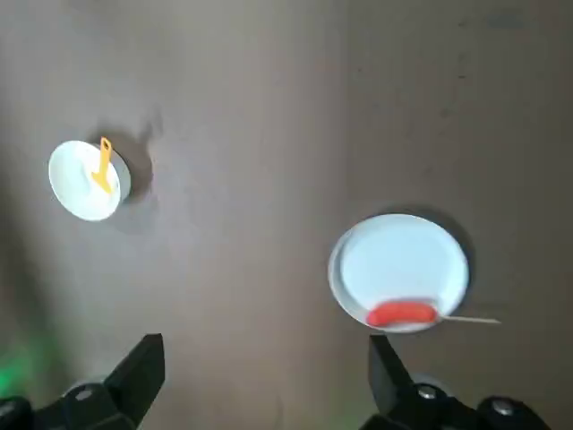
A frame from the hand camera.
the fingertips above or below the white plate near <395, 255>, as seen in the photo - below
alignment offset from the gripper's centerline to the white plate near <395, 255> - 15.9cm to the right, then 3.9cm down
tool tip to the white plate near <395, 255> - 36.8cm
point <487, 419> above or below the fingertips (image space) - below
